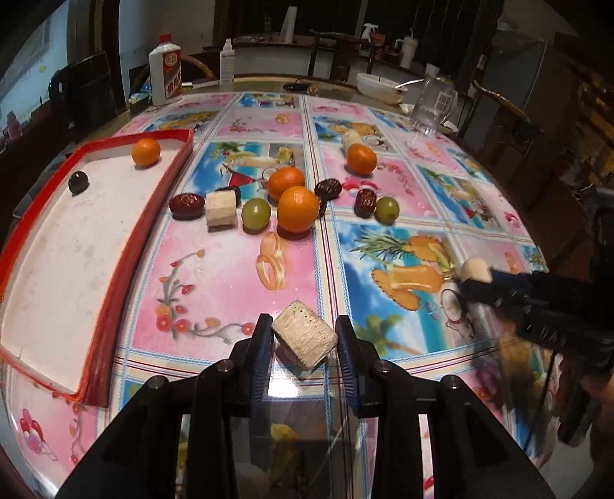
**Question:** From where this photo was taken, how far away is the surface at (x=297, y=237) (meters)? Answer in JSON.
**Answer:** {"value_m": 0.191}

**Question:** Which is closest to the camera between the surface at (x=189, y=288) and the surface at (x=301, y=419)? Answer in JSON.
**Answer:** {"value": "surface at (x=301, y=419)"}

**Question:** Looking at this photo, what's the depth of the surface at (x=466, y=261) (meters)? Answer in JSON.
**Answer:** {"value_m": 0.168}

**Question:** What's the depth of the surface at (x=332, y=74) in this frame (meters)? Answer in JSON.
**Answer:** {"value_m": 1.138}

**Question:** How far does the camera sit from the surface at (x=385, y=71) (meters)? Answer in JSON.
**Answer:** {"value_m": 1.128}

